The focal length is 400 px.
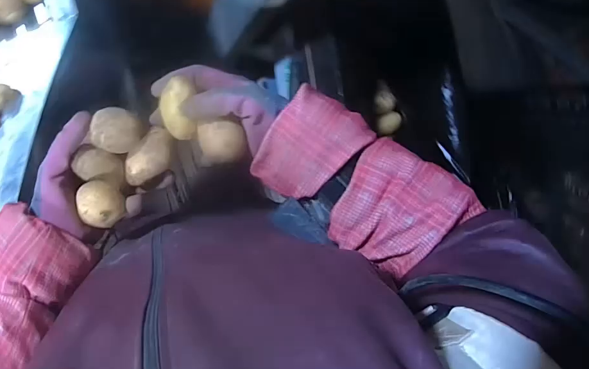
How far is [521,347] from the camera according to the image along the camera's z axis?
0.483 ft

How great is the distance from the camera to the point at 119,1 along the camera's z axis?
0.90 meters

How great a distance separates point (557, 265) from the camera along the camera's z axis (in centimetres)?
21.9

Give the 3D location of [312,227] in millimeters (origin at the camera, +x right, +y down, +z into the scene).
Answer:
(17, 39, 357)

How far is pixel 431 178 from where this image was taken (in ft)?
1.10

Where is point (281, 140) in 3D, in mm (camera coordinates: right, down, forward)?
(-11, -39, 347)

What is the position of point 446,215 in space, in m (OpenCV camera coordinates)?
(0.127, 0.025, 0.308)

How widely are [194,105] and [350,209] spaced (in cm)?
16.3

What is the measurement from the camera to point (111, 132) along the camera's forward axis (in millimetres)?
316

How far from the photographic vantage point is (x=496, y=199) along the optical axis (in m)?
0.88

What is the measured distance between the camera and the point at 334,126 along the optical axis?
0.34 metres

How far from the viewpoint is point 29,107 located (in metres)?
0.35

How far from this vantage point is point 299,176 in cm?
34.9
